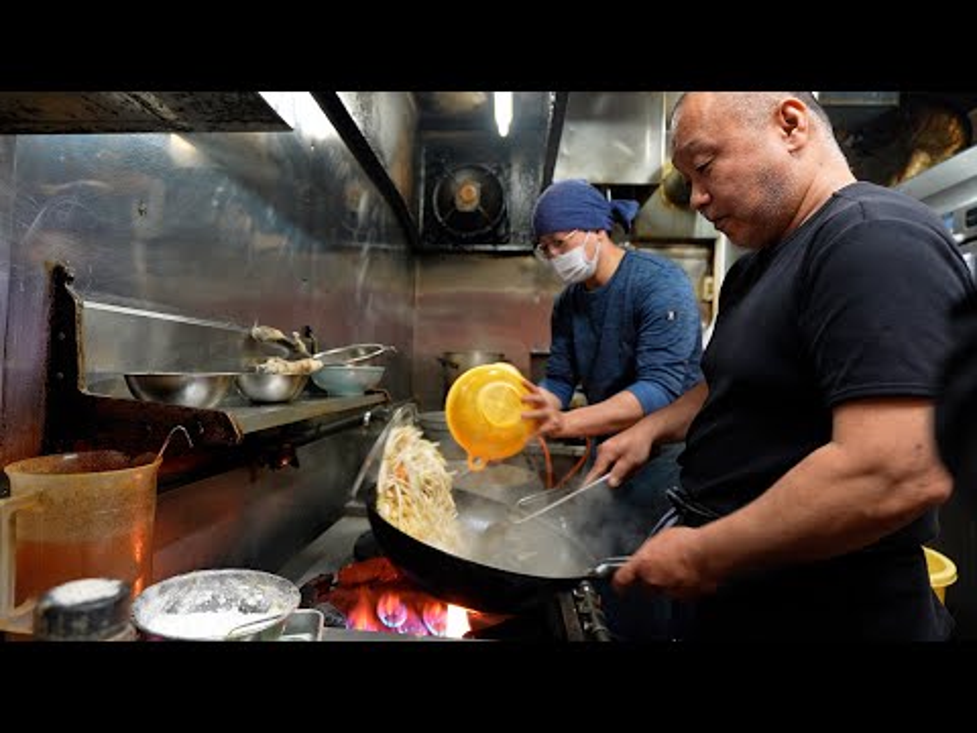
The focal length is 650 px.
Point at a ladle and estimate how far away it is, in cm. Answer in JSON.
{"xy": [507, 524], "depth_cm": 128.1}
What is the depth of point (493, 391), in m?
1.248
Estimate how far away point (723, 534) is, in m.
0.688
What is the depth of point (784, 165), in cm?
76.0
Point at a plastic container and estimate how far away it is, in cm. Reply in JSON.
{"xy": [489, 414], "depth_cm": 123.7}
